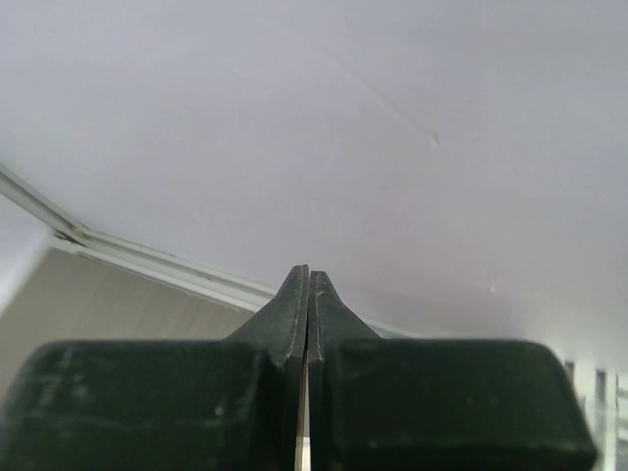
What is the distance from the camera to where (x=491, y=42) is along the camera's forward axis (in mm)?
158

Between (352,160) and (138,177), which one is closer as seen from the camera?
(352,160)

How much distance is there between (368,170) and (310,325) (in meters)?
0.182

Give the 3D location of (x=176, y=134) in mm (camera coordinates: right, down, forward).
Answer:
(-110, -79, 303)

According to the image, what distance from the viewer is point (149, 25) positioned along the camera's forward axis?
8.48 inches

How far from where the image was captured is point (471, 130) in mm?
200

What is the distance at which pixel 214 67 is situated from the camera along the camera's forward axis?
0.225 metres

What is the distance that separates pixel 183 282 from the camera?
0.568 metres

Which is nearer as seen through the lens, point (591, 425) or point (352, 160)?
point (352, 160)

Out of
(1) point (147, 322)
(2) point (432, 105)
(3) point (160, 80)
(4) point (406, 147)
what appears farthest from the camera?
(1) point (147, 322)

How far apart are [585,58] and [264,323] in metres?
0.161

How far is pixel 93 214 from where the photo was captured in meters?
0.569

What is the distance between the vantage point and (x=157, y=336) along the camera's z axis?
51.3 cm

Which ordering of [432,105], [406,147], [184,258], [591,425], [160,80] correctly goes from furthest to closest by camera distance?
[184,258] → [591,425] → [160,80] → [406,147] → [432,105]

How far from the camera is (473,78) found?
17.4 centimetres

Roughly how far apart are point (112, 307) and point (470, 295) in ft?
1.565

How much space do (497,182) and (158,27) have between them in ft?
0.702

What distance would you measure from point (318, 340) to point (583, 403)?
443 millimetres

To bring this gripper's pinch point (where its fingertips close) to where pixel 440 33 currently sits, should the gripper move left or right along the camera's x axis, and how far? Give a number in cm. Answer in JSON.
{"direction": "right", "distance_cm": 5.6}

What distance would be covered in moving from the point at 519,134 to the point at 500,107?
0.020 m

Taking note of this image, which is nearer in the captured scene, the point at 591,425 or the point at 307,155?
the point at 307,155

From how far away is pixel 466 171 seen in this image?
0.225 metres

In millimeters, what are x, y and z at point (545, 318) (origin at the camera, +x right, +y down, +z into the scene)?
(211, 77, 351)

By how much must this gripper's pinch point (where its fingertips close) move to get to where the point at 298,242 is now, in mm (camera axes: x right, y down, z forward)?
(-14, -10, 246)

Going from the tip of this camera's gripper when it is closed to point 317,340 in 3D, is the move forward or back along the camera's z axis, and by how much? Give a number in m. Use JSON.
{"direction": "back", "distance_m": 0.070}

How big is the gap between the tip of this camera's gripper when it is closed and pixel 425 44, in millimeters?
116

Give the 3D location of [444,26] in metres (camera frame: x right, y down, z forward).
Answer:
(0.054, -0.087, 0.159)
